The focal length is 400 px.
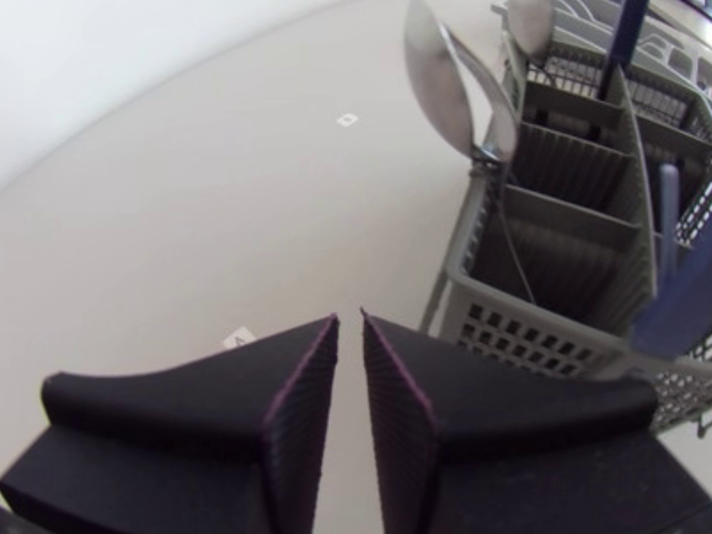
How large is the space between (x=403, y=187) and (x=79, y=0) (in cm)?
42.7

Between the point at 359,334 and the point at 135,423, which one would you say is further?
the point at 359,334

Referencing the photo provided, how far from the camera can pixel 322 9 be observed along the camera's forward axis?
0.560m

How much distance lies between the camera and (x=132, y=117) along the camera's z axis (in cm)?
40.0

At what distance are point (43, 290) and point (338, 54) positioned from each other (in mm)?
422

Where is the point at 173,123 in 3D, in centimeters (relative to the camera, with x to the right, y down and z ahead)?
(-19.9, -15.2, 38.4)

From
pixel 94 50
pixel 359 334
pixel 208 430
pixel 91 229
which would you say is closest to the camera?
pixel 208 430

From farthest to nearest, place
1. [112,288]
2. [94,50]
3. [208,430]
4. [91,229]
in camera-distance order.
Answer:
[94,50] > [91,229] > [112,288] > [208,430]

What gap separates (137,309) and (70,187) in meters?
0.199

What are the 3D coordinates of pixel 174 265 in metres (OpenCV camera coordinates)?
(-0.133, 0.001, 0.276)

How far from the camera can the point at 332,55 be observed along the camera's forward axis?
0.450 m

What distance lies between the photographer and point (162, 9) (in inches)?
15.42

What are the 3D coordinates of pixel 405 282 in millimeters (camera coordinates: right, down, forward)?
(32, 11, 259)

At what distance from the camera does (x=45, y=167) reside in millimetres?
362

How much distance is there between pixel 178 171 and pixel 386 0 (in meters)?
0.490

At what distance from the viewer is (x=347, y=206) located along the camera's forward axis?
300 millimetres

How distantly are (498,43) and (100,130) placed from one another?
20.96 inches

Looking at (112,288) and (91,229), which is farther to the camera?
(91,229)

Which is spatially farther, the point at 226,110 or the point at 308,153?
the point at 226,110

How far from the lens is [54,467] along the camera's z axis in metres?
0.033

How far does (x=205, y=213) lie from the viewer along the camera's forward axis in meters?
0.303

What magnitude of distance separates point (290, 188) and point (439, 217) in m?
0.120

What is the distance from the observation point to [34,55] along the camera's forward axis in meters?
0.301
